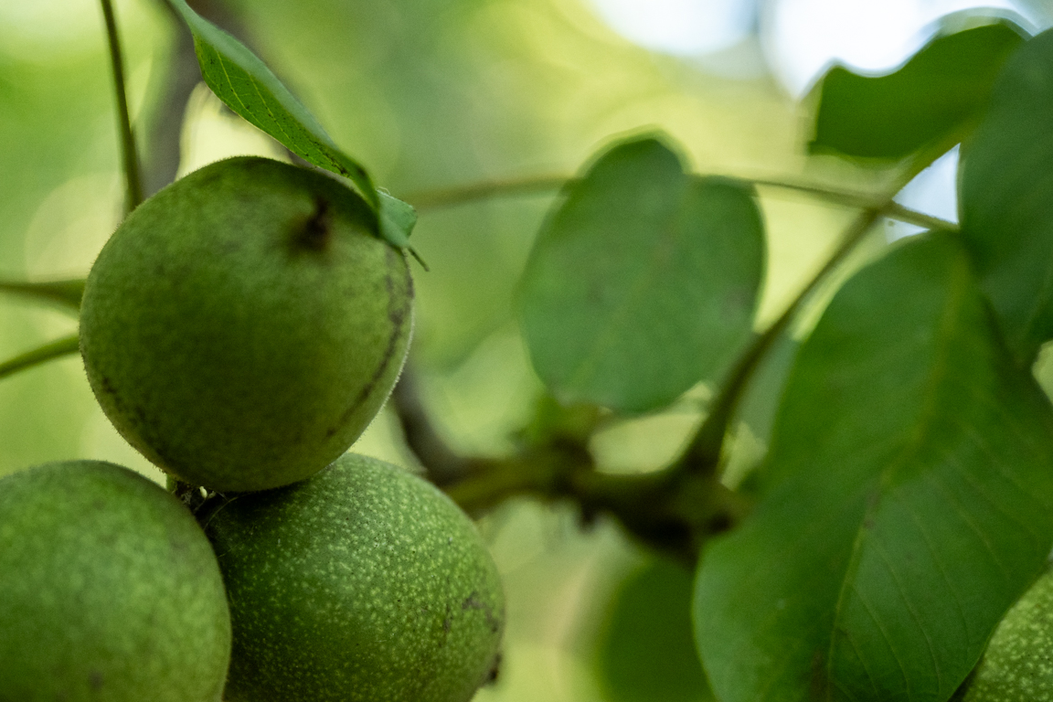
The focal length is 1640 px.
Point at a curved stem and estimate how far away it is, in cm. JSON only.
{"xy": [561, 180], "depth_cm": 27.9}
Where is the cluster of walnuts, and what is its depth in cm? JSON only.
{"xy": [211, 562], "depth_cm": 19.6}
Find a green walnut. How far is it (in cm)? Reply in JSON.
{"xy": [48, 644], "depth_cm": 18.1}
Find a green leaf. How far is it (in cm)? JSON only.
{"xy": [880, 515], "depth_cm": 22.7}
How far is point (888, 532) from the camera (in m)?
0.225
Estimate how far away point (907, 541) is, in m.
0.225
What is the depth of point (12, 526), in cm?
18.7
